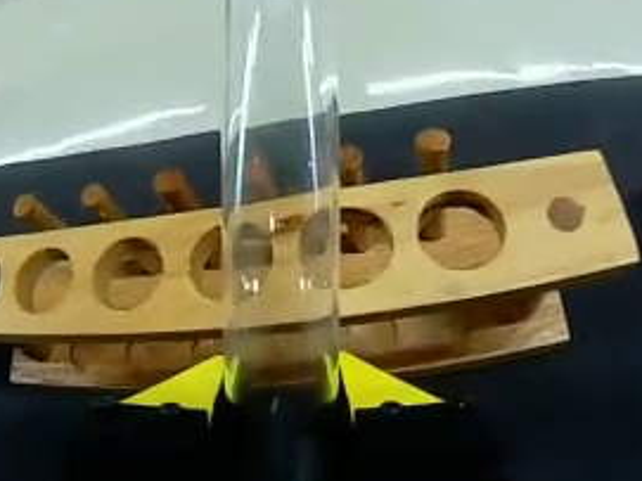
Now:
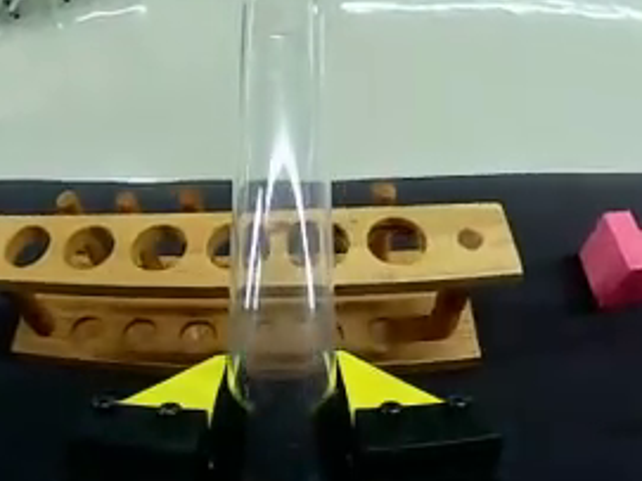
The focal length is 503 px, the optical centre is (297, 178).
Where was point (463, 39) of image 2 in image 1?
out of view
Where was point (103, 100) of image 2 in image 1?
[119, 39]
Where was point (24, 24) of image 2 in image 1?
out of view
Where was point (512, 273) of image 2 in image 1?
[628, 262]
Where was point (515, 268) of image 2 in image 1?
[631, 255]
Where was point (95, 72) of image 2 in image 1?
[108, 12]
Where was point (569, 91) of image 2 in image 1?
out of view
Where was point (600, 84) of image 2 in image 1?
out of view
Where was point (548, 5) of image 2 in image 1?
out of view
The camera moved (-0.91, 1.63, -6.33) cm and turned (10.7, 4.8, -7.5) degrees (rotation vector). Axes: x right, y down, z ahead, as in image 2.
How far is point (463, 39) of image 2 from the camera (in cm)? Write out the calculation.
In image 1: out of view, so can't triangulate
Estimated depth ≈ 206.4 cm
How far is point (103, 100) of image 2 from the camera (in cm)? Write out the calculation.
In image 1: (119, 39)
Lens distortion: too large to triangulate
Estimated depth ≈ 180.7 cm
